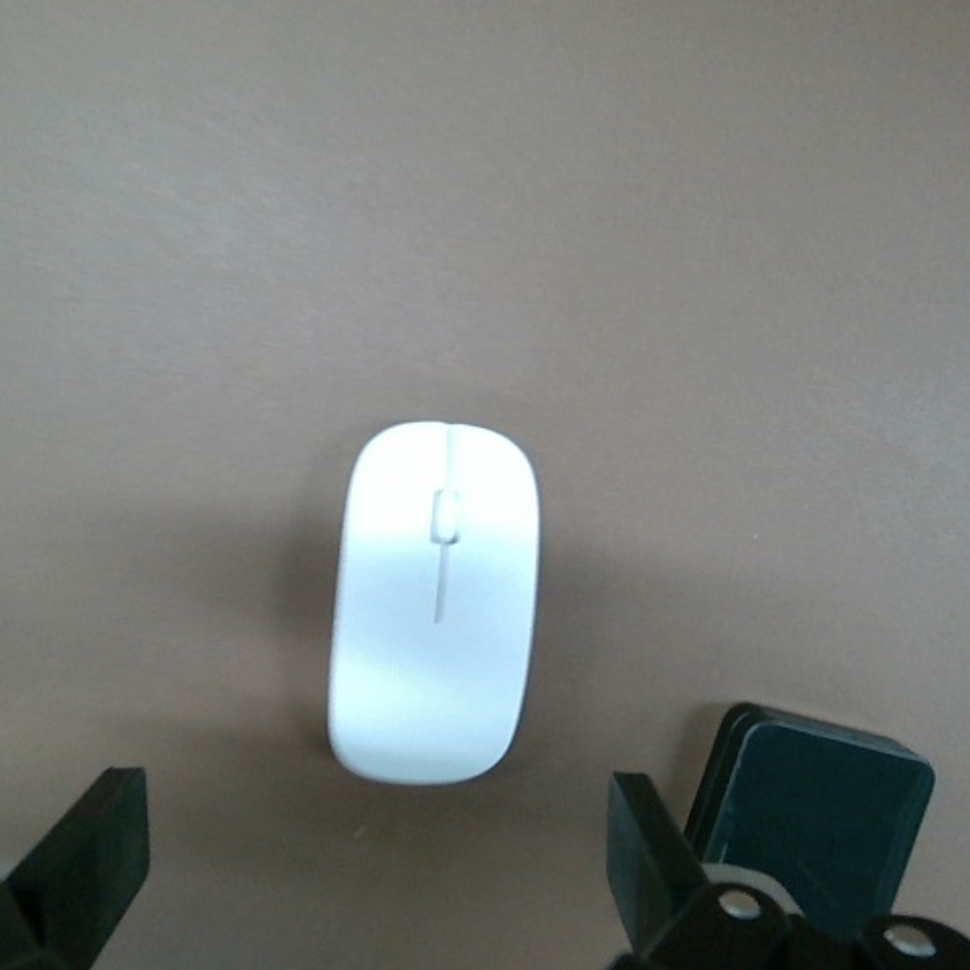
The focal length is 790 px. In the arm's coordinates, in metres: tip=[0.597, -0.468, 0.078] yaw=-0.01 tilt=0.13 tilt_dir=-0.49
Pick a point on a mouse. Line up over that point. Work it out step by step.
Mouse: at (437, 599)
Where the gripper would land: (367, 663)
Error right in the image ≈ 0.022 m
Error up in the image ≈ 0.019 m
Image right, in the arm's axes = (cos(yaw), sin(yaw)) = (cos(-0.01), sin(-0.01)) = (1.000, -0.010)
Image up, in the arm's axes = (-sin(yaw), cos(yaw)) = (0.010, 1.000)
Move = error right * image right + error up * image up = 0.022 * (1.000, -0.010) + 0.019 * (0.010, 1.000) = (0.022, 0.019) m
Goal = tip + move = (0.597, -0.468) + (0.022, 0.019) = (0.619, -0.449) m
Distance to move = sqrt(0.022^2 + 0.019^2) = 0.029 m
Lined up already (within 0.02 m)? 0.029 >= 0.02, so no
